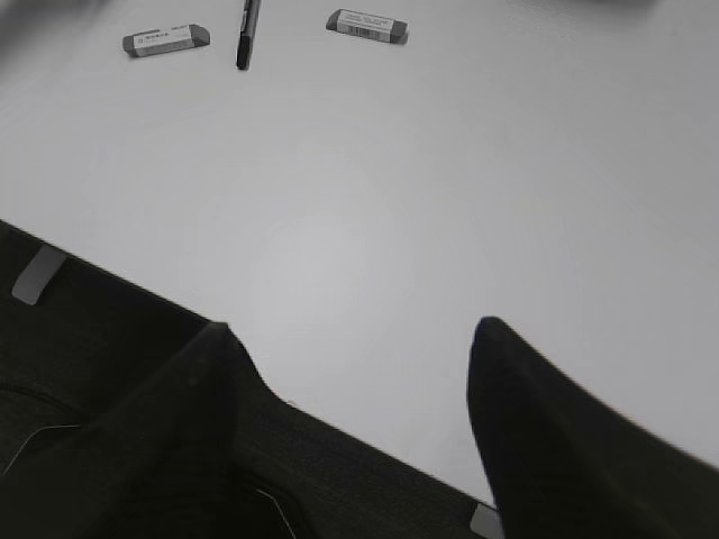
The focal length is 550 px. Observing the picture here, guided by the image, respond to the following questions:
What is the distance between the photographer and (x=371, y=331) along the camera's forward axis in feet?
1.12

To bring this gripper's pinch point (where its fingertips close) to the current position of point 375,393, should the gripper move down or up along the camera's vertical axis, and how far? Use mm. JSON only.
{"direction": "down", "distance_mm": 60}

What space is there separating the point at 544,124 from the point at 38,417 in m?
1.05

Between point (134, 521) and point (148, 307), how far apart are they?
1130mm

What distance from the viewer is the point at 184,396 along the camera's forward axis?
88 mm

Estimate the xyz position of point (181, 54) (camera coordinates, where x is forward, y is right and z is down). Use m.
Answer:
(0.437, -0.142, -0.154)

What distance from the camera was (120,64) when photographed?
433 mm

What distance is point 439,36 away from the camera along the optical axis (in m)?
0.44

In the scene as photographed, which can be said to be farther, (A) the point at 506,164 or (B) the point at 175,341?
(B) the point at 175,341

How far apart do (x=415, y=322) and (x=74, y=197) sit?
0.25m

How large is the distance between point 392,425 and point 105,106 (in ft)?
1.02

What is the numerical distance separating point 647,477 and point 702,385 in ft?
1.04

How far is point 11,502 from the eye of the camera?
61 mm

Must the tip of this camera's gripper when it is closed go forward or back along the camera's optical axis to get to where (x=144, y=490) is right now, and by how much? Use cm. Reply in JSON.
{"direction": "back", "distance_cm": 5.0}

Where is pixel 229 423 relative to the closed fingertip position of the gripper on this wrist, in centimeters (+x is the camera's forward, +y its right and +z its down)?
(-0.9, -2.5, 1.0)

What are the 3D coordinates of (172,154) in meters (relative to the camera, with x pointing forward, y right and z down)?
(0.398, -0.136, -0.068)

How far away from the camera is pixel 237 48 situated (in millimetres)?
438

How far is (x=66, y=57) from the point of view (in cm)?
43.6

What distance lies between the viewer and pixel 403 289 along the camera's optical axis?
0.35 metres

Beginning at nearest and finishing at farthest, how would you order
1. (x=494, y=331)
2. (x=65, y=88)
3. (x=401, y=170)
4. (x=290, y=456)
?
(x=494, y=331) < (x=401, y=170) < (x=65, y=88) < (x=290, y=456)

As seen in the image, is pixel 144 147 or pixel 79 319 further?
pixel 79 319

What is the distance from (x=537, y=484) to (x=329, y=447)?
1.00 m

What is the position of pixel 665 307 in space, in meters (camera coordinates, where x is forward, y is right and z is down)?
(0.348, 0.190, 0.036)

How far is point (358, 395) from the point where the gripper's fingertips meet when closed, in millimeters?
215

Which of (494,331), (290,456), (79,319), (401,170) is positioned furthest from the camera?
(79,319)

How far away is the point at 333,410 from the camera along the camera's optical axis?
324mm

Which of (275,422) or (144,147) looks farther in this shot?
(275,422)
